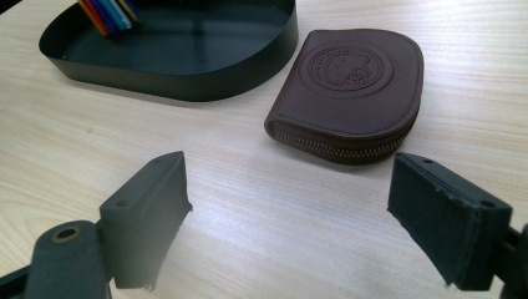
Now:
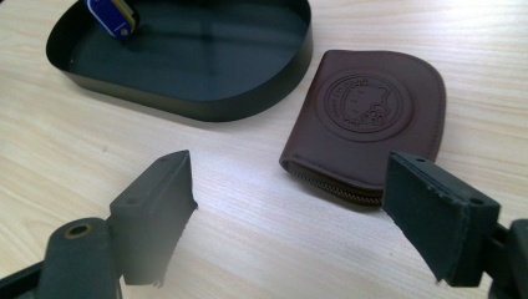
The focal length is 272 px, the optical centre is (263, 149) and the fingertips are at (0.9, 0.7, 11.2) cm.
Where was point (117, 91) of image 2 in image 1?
[106, 76]
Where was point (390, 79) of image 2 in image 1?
[370, 48]
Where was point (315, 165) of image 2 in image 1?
[300, 121]
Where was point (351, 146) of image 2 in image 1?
[335, 103]
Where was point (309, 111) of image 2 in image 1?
[294, 77]
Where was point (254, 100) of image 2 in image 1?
[241, 75]
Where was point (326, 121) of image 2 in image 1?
[311, 84]
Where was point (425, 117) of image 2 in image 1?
[404, 76]
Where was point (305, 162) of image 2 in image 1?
[290, 119]
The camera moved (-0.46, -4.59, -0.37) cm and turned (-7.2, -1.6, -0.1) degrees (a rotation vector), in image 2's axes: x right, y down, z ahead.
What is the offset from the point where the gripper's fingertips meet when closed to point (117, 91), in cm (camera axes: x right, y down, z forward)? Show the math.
In image 1: (106, 76)
Lens distortion: small
Corrected for the turn = (106, 76) rotated by (7.2, 1.6, 0.1) degrees = (110, 39)
Parallax in y = 39 - 91 = -52 px
Pixels from centre = 39 - 149 = -110 px
Depth = (focal length * move down - pixels from centre * move ahead) / parallax = (272 * (-4.59) - (-110) * (-0.37)) / (-52) = (-1248.48 - 40.7) / (-52) = -1289.18 / (-52) = 24.8 cm
Right of the camera = (x - centre x) * depth / focal length = (117 - 263) * 24.8 / 272 = -13.3 cm
Down from the camera = (y - centre y) * depth / focal length = (91 - 149) * 24.8 / 272 = -5.3 cm
From the fingertips = (right, down, depth) - fingertips = (-13.3, -5.3, 24.8) - (0.9, 0.7, 11.2) = (-14.2, -6.0, 13.6) cm
Between the fingers? no
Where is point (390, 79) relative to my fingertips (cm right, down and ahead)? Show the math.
In image 1: (370, 48)
Lens distortion: small
Corrected for the turn = (370, 48) rotated by (7.2, 1.6, 0.1) degrees = (386, 6)
Parallax in y = 6 - 79 = -73 px
Pixels from centre = 6 - 149 = -143 px
Depth = (focal length * move down - pixels from centre * move ahead) / parallax = (272 * (-4.59) - (-143) * (-0.37)) / (-73) = (-1248.48 - 52.91) / (-73) = -1301.39 / (-73) = 17.8 cm
Right of the camera = (x - centre x) * depth / focal length = (390 - 263) * 17.8 / 272 = 8.3 cm
Down from the camera = (y - centre y) * depth / focal length = (79 - 149) * 17.8 / 272 = -4.6 cm
From the fingertips = (right, down, depth) - fingertips = (8.3, -4.6, 17.8) - (0.9, 0.7, 11.2) = (7.4, -5.3, 6.6) cm
Between the fingers? no
